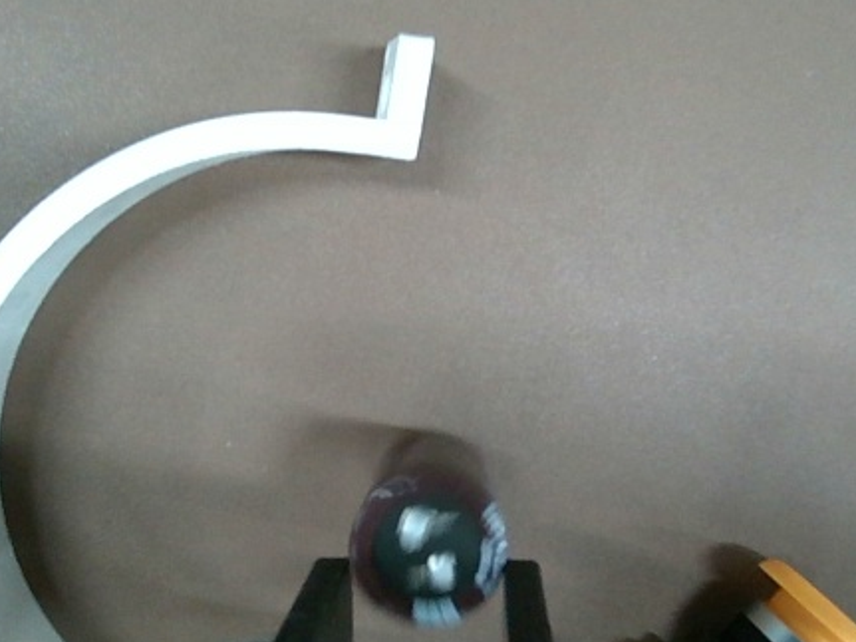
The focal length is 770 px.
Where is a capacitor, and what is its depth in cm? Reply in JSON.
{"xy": [428, 549], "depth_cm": 14.2}
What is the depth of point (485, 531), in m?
0.15
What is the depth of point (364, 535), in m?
0.15
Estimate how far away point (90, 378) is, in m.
0.17
